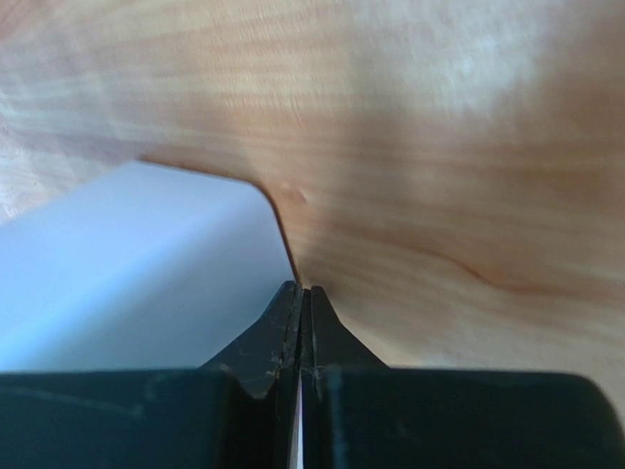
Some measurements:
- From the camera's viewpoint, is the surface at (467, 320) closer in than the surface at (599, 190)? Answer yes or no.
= No
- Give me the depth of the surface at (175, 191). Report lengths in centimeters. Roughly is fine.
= 15
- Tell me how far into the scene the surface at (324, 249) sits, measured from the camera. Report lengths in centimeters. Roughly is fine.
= 14
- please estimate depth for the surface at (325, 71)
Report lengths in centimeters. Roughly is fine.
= 10
